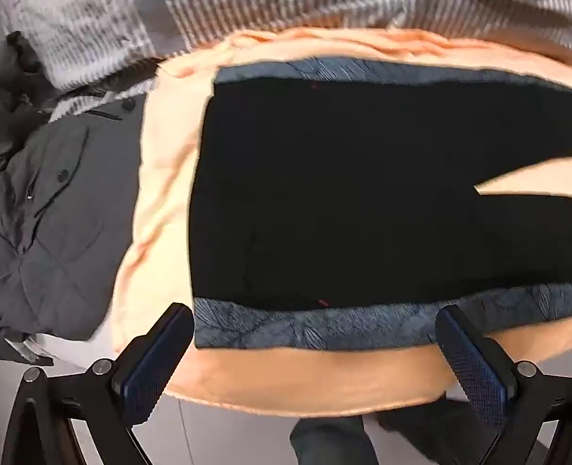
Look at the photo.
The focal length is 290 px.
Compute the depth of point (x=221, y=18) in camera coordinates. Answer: about 13.8 inches
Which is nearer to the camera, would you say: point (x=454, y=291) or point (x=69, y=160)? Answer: point (x=454, y=291)
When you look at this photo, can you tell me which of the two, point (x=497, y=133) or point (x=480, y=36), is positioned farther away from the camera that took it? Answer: point (x=480, y=36)
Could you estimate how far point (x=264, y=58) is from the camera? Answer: about 14.8 inches
